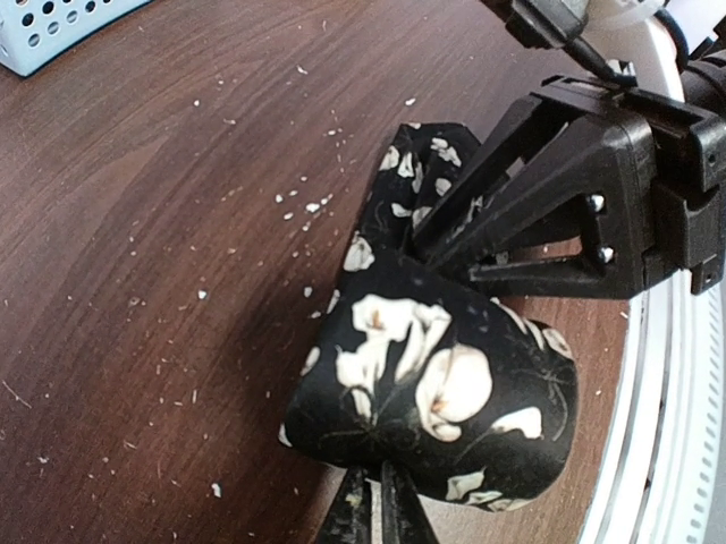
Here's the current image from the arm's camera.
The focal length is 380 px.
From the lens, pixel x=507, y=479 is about 8.2 cm away.
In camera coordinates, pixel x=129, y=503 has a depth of 9.9 cm.
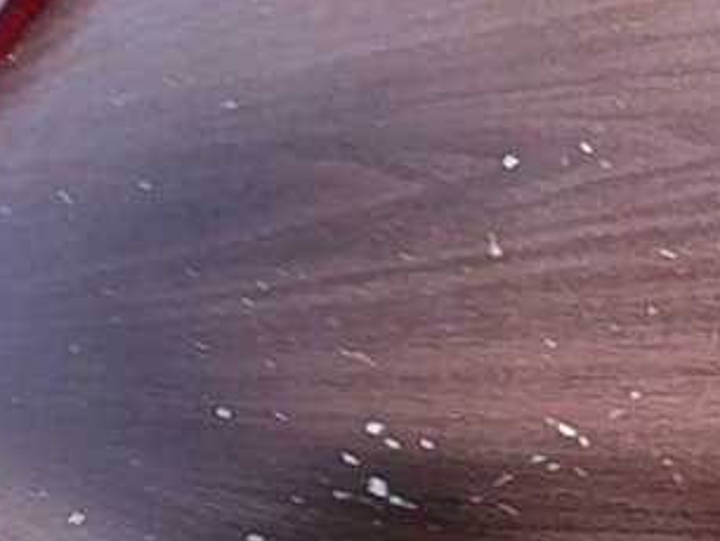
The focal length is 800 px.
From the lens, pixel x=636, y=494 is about 15.5 cm away.
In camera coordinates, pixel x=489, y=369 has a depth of 18.8 cm.
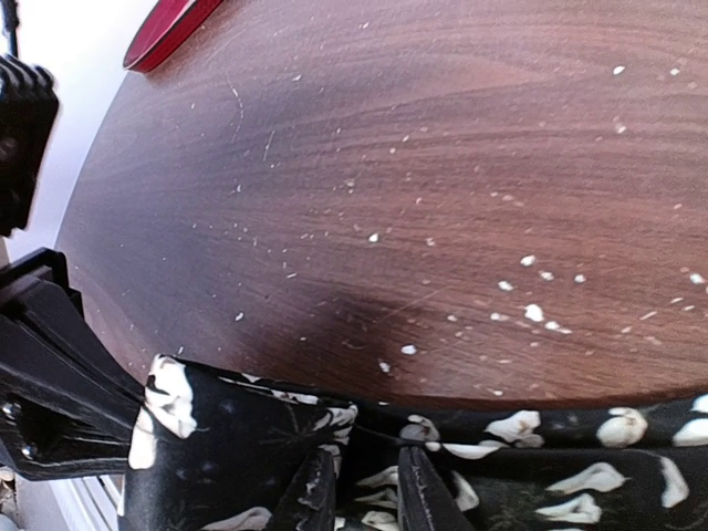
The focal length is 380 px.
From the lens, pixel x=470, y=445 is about 8.9 cm away.
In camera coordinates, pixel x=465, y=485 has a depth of 8.6 cm.
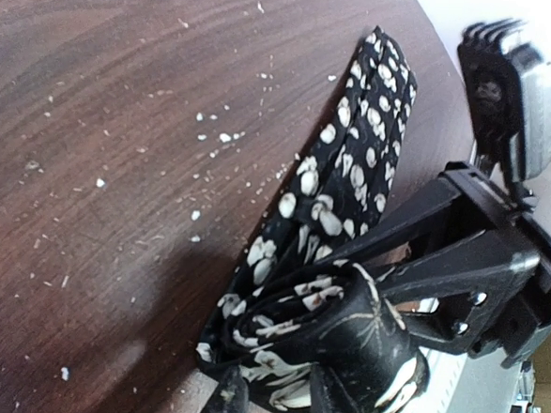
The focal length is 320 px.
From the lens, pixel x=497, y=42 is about 7.1 cm away.
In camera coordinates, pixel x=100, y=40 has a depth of 11.3 cm.
